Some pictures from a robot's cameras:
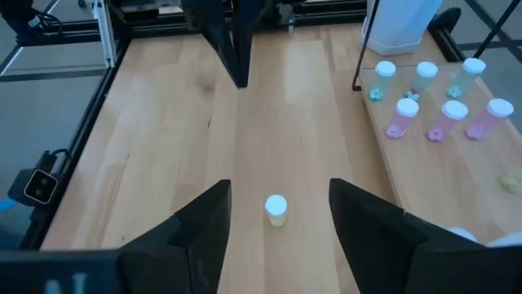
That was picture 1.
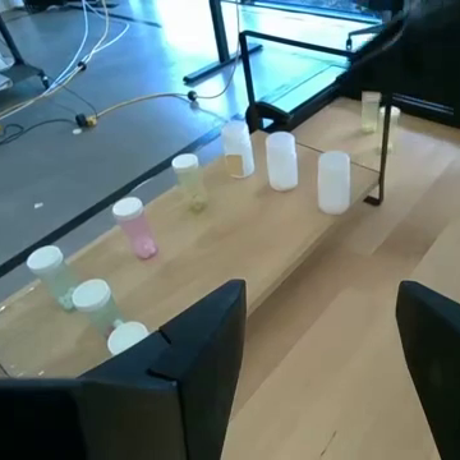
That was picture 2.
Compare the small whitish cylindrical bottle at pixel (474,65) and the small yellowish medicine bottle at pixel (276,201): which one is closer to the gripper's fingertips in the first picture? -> the small yellowish medicine bottle
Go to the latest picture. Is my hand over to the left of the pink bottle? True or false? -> false
